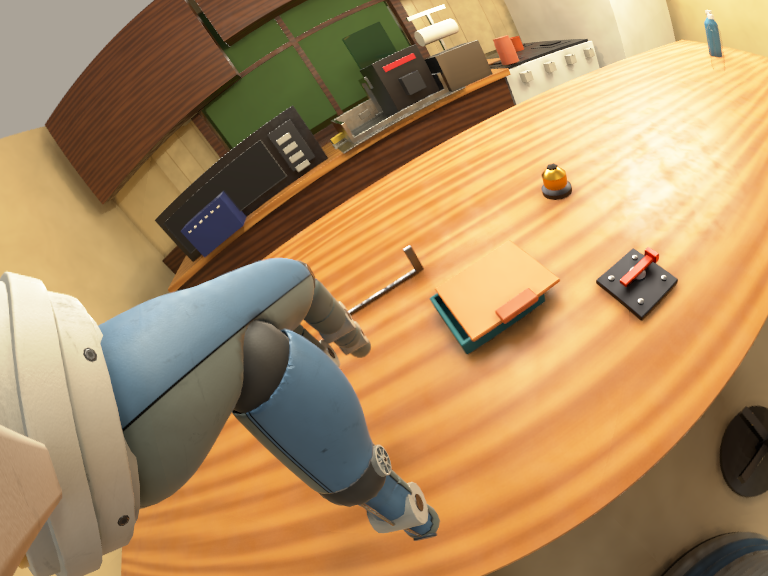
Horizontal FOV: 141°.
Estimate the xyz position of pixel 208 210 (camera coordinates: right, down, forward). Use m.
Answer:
(-0.837, -0.370, 1.299)

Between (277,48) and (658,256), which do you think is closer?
(658,256)

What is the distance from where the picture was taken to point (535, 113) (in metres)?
0.741

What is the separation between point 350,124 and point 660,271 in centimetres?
181.0

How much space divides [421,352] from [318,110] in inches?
83.66

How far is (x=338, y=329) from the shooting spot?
9.74 inches

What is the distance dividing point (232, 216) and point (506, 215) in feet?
4.226

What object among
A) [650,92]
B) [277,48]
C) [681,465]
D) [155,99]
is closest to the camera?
[650,92]

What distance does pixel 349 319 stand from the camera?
0.839 feet

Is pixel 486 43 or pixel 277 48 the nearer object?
pixel 277 48

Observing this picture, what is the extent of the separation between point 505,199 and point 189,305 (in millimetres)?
552

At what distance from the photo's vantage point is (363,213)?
77.4 centimetres

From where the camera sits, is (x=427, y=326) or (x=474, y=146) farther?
(x=474, y=146)

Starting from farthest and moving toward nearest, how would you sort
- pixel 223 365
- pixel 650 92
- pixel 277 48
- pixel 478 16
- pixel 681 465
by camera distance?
pixel 478 16
pixel 277 48
pixel 681 465
pixel 650 92
pixel 223 365

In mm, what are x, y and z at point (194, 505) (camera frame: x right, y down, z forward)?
(-321, 369, 370)

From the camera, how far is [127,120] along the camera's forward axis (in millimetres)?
1356

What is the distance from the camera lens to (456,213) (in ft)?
1.882

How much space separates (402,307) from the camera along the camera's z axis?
471 mm

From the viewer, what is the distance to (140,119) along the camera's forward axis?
1.392 metres

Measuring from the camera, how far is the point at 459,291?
398 mm

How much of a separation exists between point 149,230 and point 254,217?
1.599 meters

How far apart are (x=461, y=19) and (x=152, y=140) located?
253.6 cm

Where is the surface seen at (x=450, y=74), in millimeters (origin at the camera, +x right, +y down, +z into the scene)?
(335, -1074, 1295)
